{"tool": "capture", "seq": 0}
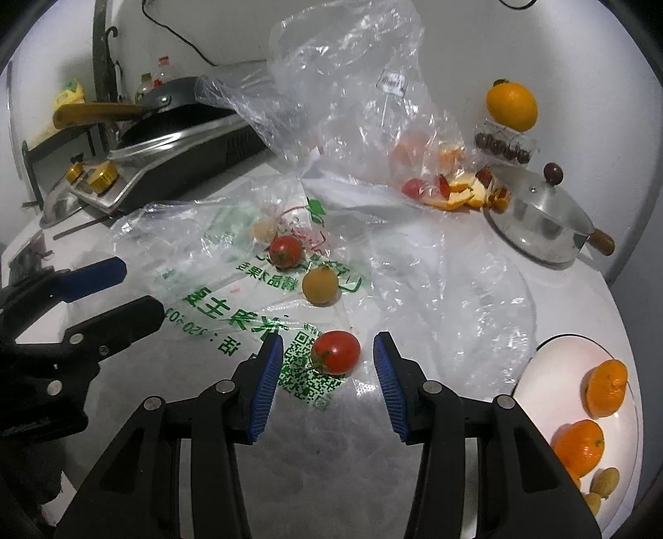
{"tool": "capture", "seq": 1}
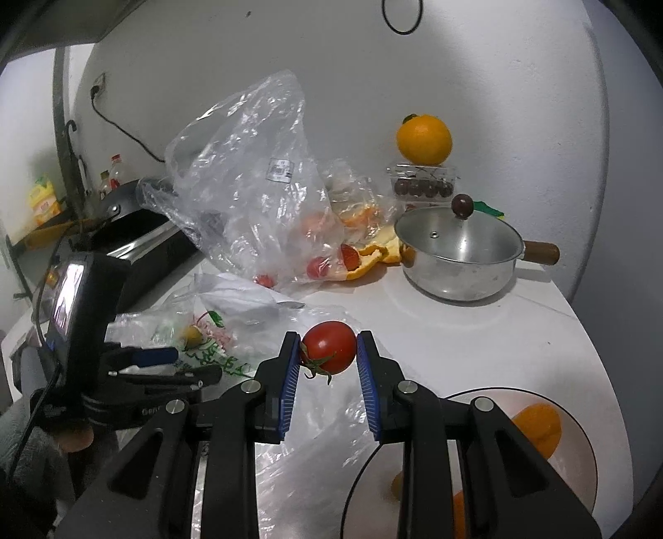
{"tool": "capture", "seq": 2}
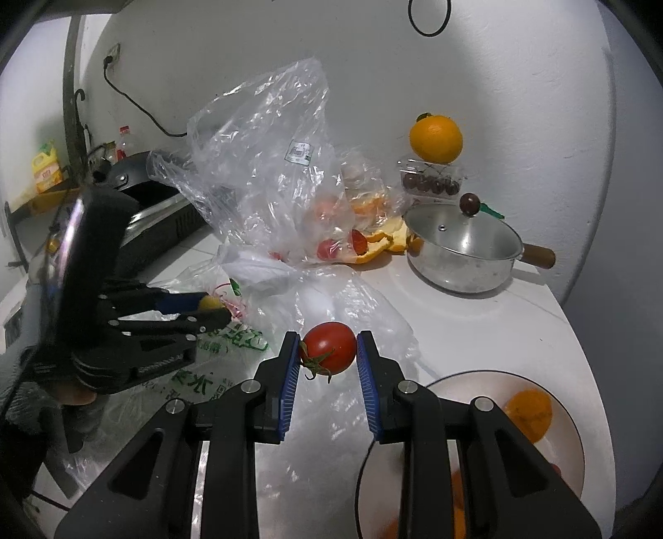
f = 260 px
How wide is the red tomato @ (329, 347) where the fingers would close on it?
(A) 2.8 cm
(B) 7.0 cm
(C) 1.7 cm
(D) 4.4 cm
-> A
